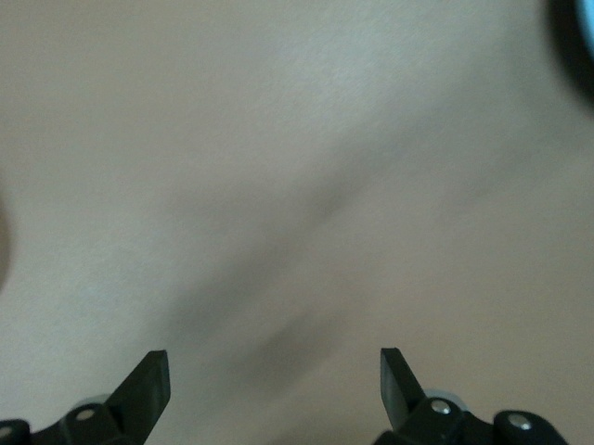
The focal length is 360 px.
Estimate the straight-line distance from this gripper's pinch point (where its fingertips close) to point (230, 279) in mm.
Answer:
118

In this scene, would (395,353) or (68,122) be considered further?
(68,122)

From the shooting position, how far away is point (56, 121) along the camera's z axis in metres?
0.248

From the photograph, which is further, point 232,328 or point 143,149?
point 232,328

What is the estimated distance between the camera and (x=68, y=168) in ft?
0.833

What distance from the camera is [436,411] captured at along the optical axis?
102mm

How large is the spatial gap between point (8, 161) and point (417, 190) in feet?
0.960

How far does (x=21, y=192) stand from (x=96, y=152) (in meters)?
0.064

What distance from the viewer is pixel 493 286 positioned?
0.278 m

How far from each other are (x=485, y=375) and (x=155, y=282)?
0.905 feet

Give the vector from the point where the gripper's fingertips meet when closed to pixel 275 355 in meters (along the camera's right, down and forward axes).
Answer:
(-0.008, 0.045, 0.122)

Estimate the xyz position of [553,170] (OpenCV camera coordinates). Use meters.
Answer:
(0.186, -0.039, 0.260)

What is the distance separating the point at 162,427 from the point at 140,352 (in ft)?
0.232

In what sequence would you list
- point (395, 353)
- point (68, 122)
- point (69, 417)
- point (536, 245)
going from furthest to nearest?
point (536, 245), point (68, 122), point (395, 353), point (69, 417)

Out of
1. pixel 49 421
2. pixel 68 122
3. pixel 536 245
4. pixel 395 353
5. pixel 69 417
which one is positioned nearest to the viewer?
pixel 69 417

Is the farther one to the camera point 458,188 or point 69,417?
point 458,188

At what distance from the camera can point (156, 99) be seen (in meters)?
0.246

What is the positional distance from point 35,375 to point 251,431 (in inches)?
7.08

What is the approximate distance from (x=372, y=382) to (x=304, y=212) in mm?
152

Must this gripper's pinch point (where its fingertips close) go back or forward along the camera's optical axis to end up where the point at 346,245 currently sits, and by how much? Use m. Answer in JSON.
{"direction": "forward", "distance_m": 0.105}

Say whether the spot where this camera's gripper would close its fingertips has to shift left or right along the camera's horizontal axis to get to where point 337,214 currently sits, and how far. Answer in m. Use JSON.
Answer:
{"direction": "right", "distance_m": 0.039}

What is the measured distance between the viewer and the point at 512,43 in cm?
24.3

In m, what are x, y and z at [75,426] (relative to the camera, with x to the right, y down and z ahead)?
(-0.061, 0.056, 0.098)

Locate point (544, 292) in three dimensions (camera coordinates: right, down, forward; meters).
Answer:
(0.193, 0.054, 0.279)

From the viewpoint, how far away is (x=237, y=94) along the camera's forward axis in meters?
0.246

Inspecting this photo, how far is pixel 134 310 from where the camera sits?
10.89 inches

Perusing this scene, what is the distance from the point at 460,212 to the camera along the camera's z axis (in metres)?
0.266
